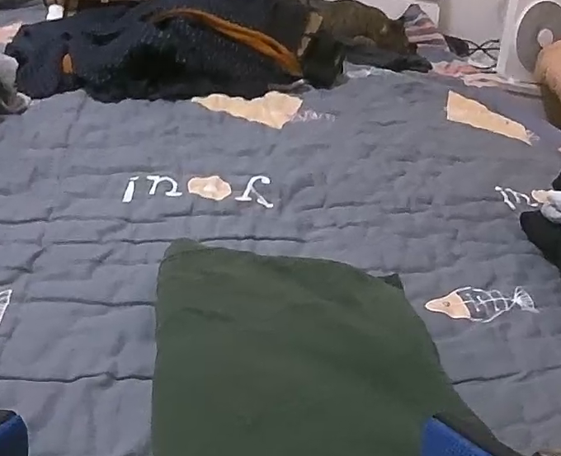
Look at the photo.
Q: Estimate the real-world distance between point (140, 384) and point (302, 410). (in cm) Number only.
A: 13.2
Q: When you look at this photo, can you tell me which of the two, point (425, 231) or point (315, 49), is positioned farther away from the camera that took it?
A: point (315, 49)
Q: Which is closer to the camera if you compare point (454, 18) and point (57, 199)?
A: point (57, 199)
